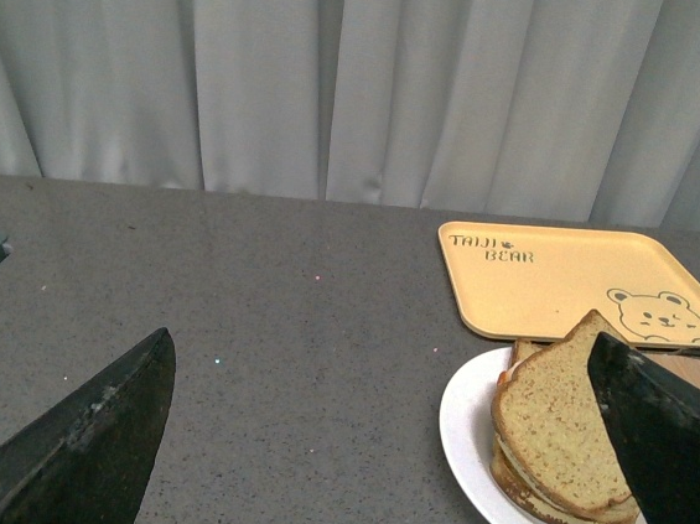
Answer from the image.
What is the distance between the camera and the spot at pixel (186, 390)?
42.8 centimetres

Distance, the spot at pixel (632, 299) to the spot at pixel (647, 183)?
22.4 centimetres

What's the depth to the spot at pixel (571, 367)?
38.6 centimetres

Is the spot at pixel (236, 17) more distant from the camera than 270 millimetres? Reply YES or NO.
YES

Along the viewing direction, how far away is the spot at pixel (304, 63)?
63.4 centimetres

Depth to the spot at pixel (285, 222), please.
68.8 centimetres

